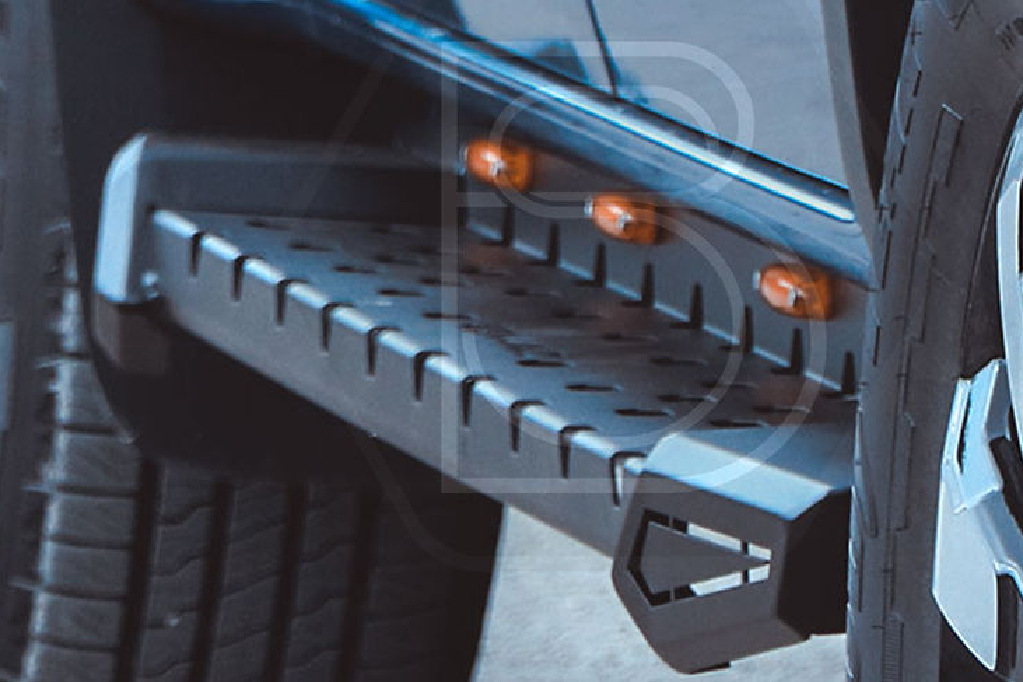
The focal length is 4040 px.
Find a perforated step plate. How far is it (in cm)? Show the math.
Pixel: (543, 408)
Opposite edges: (146, 212), (840, 553)
Apparent size = √((840 - 146)² + (553 - 212)²) = 773 px
True size ≈ 37.6 cm
Distance = focal length · true size / apparent size = 4040 · 37.6 / 773 = 196.5 cm
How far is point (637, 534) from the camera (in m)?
1.835
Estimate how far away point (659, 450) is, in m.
1.826
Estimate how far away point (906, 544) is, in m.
1.644
